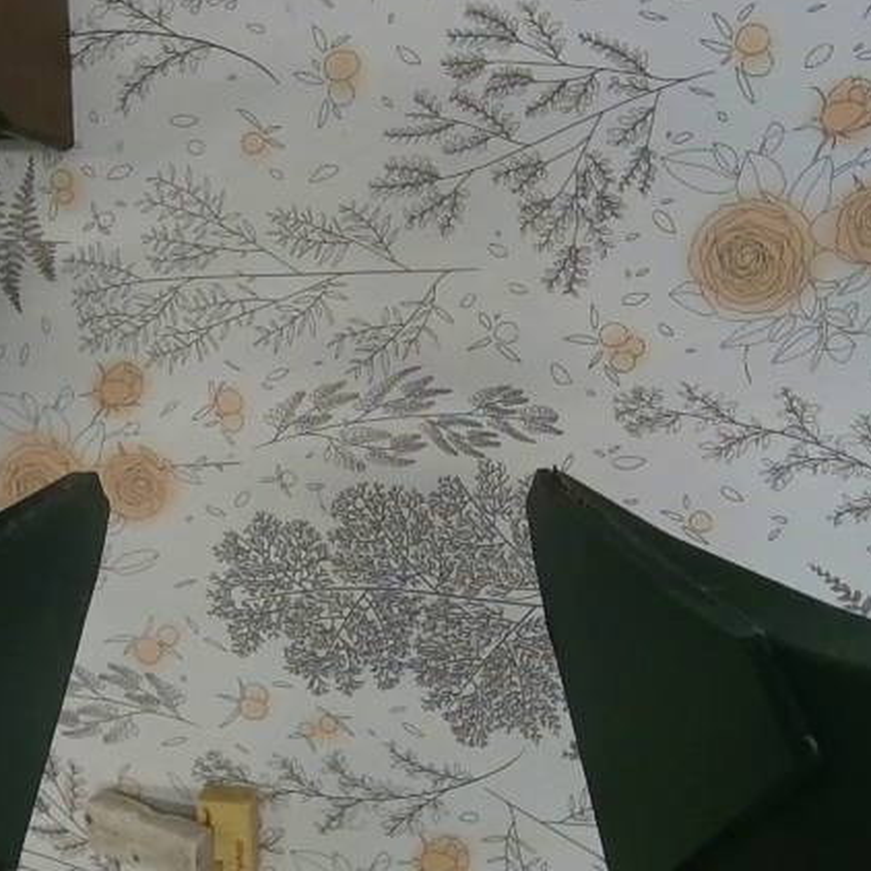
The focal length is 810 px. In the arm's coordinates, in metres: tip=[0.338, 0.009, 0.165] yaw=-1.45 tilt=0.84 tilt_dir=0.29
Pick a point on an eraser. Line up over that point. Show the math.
Eraser: at (170, 830)
Going straight down, the gripper lands at: (397, 418)
Error right in the picture: about -0.084 m
Error up in the picture: about -0.158 m
Picture right, in the arm's axes = (cos(yaw), sin(yaw)) = (cos(-1.45), sin(-1.45)) = (0.121, -0.993)
Picture up, in the arm's axes = (-sin(yaw), cos(yaw)) = (0.993, 0.121)
Move = error right * picture right + error up * picture up = -0.084 * (0.121, -0.993) + (-0.158) * (0.993, 0.121) = (-0.167, 0.064) m
Goal = tip + move = (0.338, 0.009) + (-0.167, 0.064) = (0.171, 0.073) m
Length of the move = sqrt((-0.167)^2 + 0.064^2) = 0.179 m
Lined up before the move (within 0.02 m)? 0.179 >= 0.02, so no
